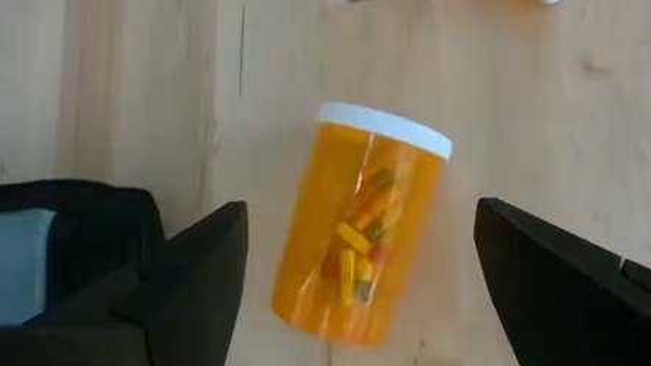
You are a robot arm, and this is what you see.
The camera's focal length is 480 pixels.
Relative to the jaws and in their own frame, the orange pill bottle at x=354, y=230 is 0 centimeters to the left, 2 centimeters down and 4 centimeters forward.
